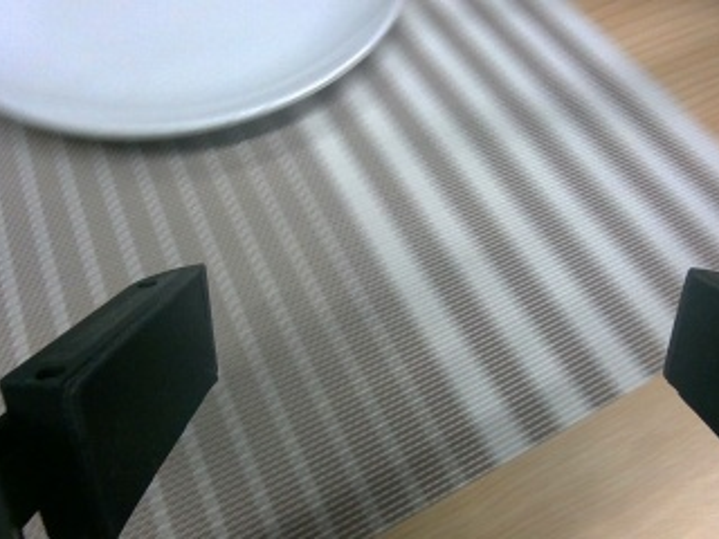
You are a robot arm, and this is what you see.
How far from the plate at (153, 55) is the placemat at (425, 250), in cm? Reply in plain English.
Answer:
Straight-line distance, the placemat at (425, 250) to the plate at (153, 55): 14.9 centimeters.
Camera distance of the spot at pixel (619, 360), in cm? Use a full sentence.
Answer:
In camera coordinates, the spot at pixel (619, 360) has a depth of 15.0 centimeters.
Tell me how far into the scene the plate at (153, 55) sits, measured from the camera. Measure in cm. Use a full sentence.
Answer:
The depth of the plate at (153, 55) is 21.6 centimeters.
